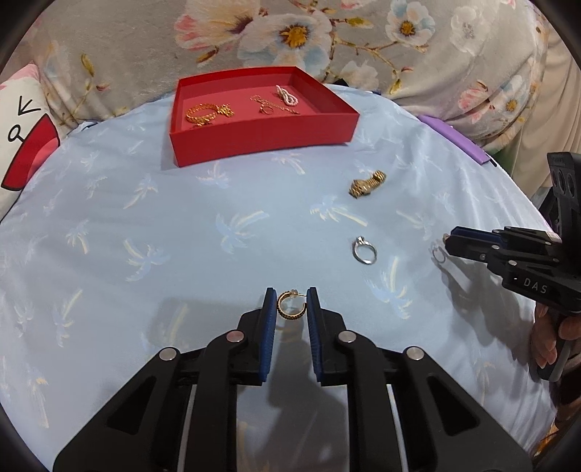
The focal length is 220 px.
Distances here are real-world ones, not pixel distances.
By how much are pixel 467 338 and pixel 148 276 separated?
0.849 feet

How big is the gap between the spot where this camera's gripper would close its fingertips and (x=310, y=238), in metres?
0.063

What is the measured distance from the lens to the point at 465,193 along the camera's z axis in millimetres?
271

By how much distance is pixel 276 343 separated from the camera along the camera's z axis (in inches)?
4.86

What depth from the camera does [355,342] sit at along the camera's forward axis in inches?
2.92

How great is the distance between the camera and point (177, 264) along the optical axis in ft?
0.494

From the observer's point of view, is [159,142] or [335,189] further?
[159,142]

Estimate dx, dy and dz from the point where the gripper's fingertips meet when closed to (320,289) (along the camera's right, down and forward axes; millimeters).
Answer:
(21, 3, 21)

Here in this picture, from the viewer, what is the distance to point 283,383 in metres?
0.107

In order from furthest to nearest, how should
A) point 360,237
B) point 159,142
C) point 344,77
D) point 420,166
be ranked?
point 344,77 > point 420,166 > point 159,142 > point 360,237

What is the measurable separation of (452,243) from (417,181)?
140 mm

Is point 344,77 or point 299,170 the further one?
point 344,77

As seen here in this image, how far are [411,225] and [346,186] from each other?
8.2 cm

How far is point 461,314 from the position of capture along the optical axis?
0.465ft

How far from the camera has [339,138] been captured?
0.945 ft

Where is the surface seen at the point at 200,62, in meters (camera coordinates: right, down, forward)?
(-0.200, -0.385, 0.356)

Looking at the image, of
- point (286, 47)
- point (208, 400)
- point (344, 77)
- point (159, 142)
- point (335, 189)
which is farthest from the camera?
point (344, 77)

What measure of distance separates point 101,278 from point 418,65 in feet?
2.643

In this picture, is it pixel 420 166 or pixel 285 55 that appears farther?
pixel 285 55

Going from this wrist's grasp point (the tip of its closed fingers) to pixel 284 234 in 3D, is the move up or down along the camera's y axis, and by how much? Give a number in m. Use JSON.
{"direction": "up", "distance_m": 0.036}

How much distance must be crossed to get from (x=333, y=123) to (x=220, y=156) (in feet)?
0.491

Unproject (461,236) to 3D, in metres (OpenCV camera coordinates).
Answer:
(0.146, 0.001, 0.150)

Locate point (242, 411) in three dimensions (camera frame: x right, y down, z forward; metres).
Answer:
(-0.026, 0.097, 0.093)

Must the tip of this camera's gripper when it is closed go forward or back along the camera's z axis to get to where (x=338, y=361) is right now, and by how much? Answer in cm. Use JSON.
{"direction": "back", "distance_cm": 6.1}

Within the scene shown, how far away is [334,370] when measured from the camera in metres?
0.066

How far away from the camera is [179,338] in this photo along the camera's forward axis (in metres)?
0.116

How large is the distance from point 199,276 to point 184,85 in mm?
393
